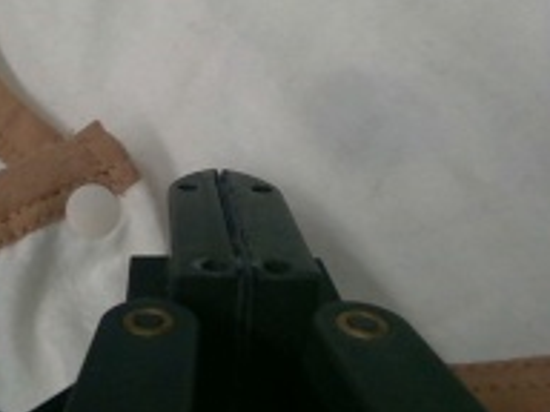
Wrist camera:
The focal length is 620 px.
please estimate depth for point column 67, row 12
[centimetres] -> 14cm
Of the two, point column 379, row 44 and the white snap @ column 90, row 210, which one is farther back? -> point column 379, row 44
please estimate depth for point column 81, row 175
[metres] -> 0.11m
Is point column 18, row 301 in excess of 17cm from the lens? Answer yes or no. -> no
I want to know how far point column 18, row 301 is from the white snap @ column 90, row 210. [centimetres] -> 2cm
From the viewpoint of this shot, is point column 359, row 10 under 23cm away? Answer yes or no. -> yes
